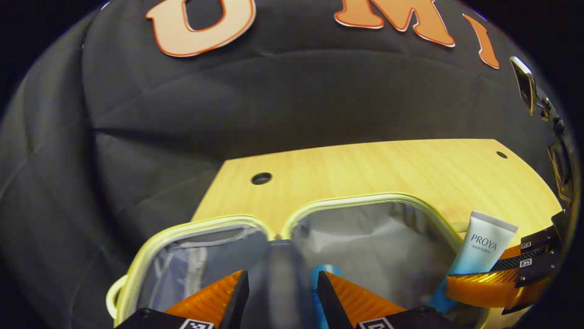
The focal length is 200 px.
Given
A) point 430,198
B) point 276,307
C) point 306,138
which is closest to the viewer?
point 276,307

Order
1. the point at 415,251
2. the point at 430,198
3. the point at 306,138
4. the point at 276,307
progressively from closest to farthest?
the point at 276,307
the point at 415,251
the point at 430,198
the point at 306,138

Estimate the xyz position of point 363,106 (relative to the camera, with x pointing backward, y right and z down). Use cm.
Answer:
(-50.2, 19.6, -18.8)

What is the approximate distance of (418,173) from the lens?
0.43m

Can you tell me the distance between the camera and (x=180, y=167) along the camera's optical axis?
596 millimetres

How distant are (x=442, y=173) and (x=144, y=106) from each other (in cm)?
87.4

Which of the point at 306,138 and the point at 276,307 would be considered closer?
the point at 276,307

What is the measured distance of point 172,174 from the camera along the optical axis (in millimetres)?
598

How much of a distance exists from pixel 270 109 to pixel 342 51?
0.26 metres

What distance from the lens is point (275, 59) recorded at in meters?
0.42

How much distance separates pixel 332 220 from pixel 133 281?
328 millimetres

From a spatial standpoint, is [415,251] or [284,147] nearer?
[415,251]

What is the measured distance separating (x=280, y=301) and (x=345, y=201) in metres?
0.19

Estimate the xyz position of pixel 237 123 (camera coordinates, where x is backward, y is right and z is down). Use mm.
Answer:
(-527, -150, -132)

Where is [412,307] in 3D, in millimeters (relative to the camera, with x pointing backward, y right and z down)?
(-146, 157, 192)

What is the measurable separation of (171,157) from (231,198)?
0.31m

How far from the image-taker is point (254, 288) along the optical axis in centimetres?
18.9

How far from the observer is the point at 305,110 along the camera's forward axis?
20.18 inches

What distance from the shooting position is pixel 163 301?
0.547 ft

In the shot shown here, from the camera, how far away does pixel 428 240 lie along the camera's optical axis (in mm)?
223

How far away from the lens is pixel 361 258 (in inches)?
9.87

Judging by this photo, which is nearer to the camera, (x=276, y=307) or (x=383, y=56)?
(x=276, y=307)

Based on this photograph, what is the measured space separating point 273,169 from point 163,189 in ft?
1.39
